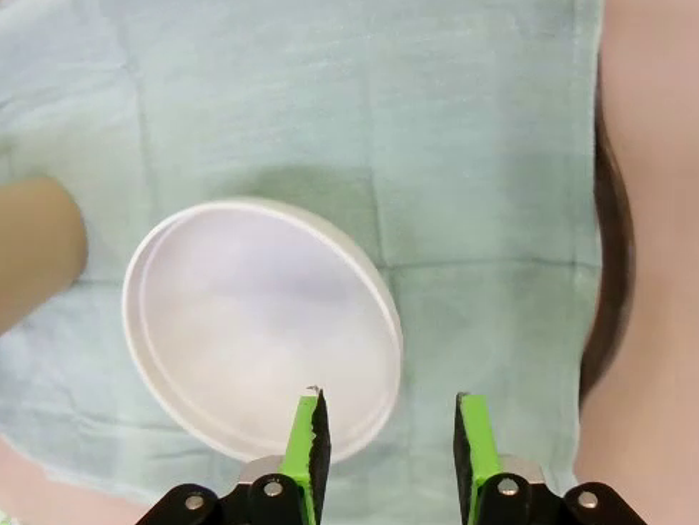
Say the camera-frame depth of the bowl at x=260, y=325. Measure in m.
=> 0.226 metres
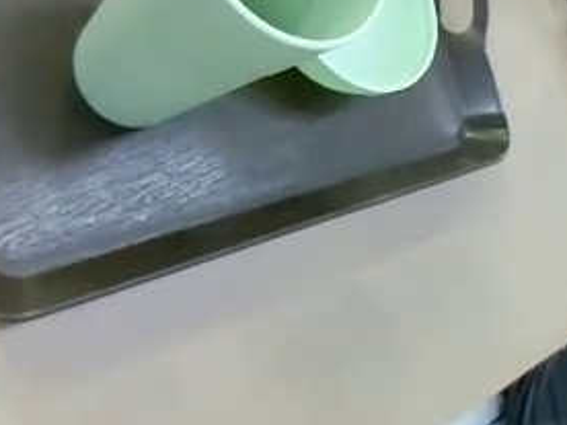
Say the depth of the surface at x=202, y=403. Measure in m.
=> 0.391 metres
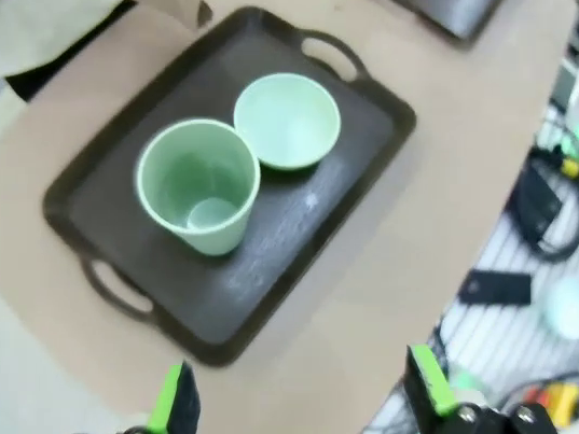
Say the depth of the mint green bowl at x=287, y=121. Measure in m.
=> 0.414 metres
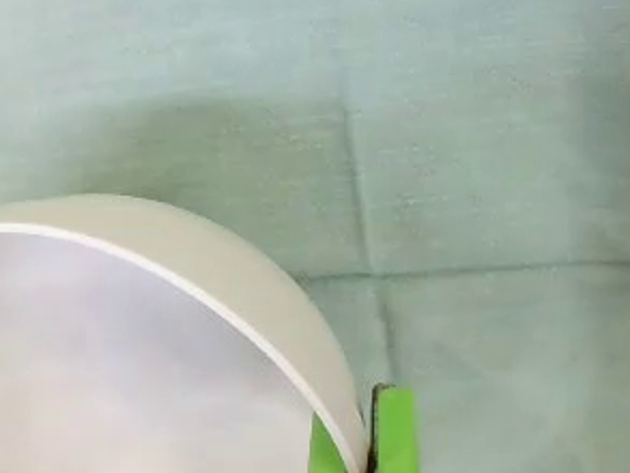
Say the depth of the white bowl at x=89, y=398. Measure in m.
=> 0.178 metres
